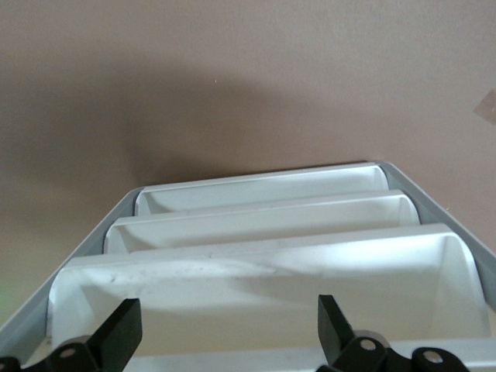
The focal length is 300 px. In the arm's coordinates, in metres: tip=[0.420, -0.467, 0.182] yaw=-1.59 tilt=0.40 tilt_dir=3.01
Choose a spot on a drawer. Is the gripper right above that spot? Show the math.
Drawer: at (264, 267)
Going straight down, the gripper lands at: (236, 264)
Offset right in the picture ≈ 0.018 m
Offset up in the picture ≈ -0.002 m
Picture right, in the arm's axes = (cos(yaw), sin(yaw)) = (cos(-1.59), sin(-1.59)) = (-0.019, -1.000)
Picture up, in the arm's axes = (-sin(yaw), cos(yaw)) = (1.000, -0.019)
Move = offset right * picture right + offset up * picture up = 0.018 * (-0.019, -1.000) + (-0.002) * (1.000, -0.019) = (-0.002, -0.018) m
Goal = tip + move = (0.420, -0.467) + (-0.002, -0.018) = (0.418, -0.485) m
Distance to move = sqrt((-0.002)^2 + (-0.018)^2) = 0.018 m
Lined up (within 0.02 m)? 0.018 < 0.02, so yes
